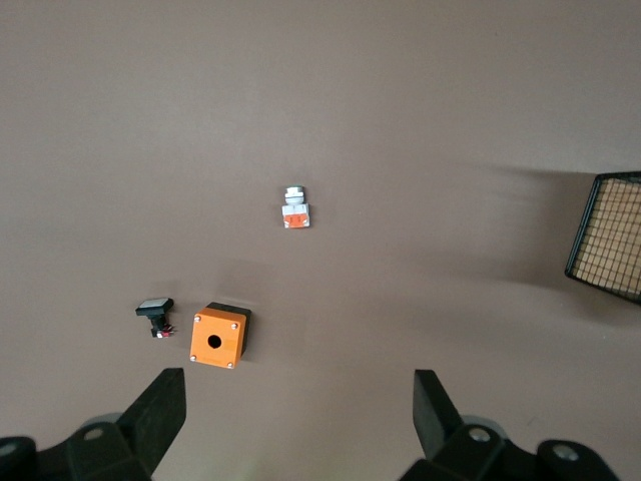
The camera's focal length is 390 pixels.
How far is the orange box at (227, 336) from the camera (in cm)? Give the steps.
True size ≈ 8.4 cm
Opposite edges: (192, 331), (247, 339)
Apparent size = √((247 - 192)² + (339 - 331)²) = 56 px
Distance = focal length · true size / apparent size = 390 · 8.4 / 56 = 58.5 cm
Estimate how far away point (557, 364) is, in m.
0.609
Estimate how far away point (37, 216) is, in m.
0.650
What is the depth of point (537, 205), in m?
0.579
